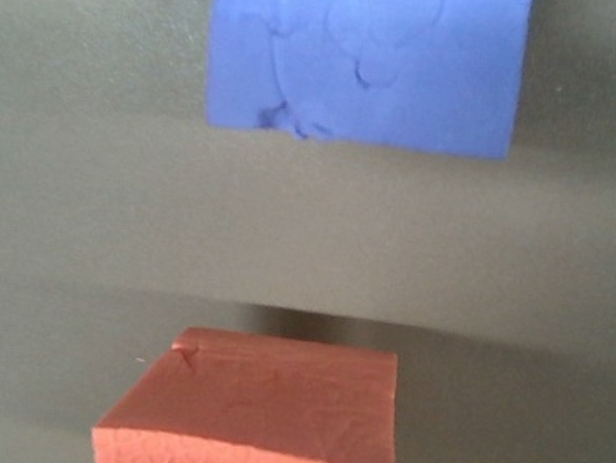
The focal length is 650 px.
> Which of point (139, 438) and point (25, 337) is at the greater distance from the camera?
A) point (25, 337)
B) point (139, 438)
A) point (25, 337)
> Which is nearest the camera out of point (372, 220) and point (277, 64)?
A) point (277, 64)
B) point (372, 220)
A) point (277, 64)
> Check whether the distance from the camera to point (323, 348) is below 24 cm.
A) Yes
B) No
A) Yes
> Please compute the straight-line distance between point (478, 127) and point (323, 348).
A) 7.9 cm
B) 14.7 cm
A) 7.9 cm
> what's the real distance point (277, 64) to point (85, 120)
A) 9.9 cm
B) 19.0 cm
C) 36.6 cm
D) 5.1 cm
A) 9.9 cm
